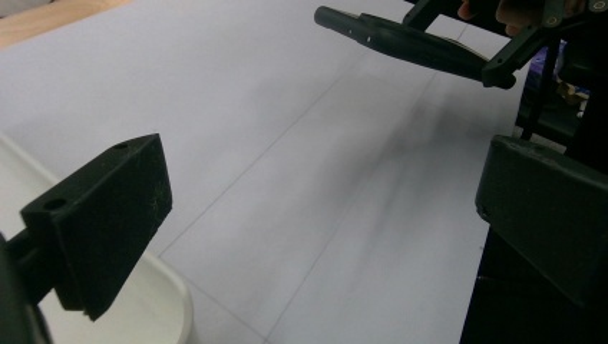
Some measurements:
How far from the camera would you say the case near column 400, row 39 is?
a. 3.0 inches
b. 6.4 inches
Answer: b. 6.4 inches
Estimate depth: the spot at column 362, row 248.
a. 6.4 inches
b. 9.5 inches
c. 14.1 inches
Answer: b. 9.5 inches
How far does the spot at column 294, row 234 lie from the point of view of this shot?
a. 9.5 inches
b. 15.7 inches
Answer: a. 9.5 inches
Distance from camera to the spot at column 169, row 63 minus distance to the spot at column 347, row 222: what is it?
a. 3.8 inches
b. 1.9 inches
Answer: a. 3.8 inches
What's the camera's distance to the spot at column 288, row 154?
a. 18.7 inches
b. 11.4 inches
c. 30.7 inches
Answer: b. 11.4 inches
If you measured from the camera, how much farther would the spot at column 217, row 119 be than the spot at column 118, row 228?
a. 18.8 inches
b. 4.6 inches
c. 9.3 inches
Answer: c. 9.3 inches
